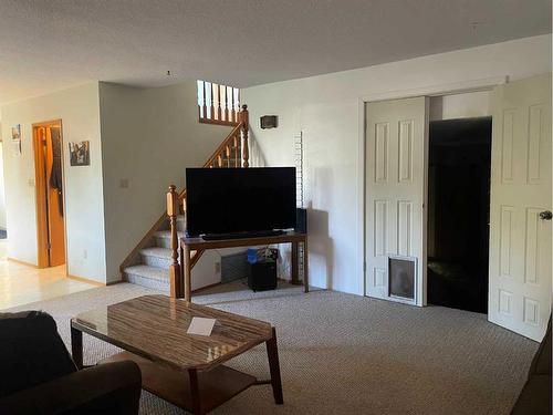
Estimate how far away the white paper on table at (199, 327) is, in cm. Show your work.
Opposite edges: (188, 326), (214, 326)
Physical span ≈ 14.5 cm
Apparent span = 214 - 188 = 26 px
Focal length ≈ 440 px
Distance from the camera = focal length * physical span / apparent span = 440 * 14.5 / 26 = 245.4 cm
